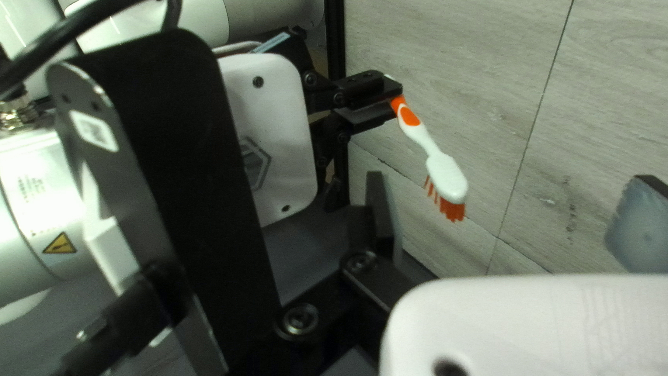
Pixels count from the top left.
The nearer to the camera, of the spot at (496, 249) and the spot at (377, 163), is the spot at (496, 249).
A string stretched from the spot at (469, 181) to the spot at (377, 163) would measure 7.0 inches.
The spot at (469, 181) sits 19.6 inches from the camera.
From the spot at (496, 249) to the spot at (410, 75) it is 9.8 inches.
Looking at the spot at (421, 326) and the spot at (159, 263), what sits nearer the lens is the spot at (421, 326).
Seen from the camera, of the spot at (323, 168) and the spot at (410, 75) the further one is the spot at (410, 75).
